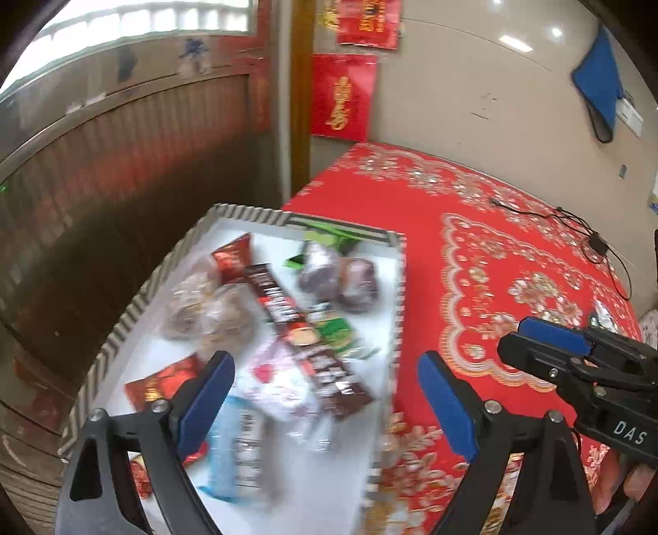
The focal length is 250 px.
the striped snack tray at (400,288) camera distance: 20.3 centimetres
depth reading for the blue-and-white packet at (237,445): 12.6 centimetres
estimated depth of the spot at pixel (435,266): 27.8 centimetres
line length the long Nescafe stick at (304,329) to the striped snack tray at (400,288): 9.2 centimetres
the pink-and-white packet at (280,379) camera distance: 14.7 centimetres
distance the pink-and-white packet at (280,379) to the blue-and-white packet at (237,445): 5.3 centimetres
